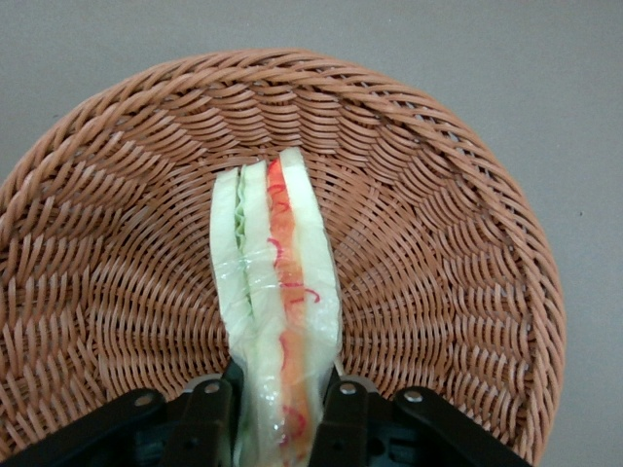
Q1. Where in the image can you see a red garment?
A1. can't see any red garment

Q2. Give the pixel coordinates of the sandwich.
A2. (277, 281)

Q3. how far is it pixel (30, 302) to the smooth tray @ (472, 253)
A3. no smooth tray visible

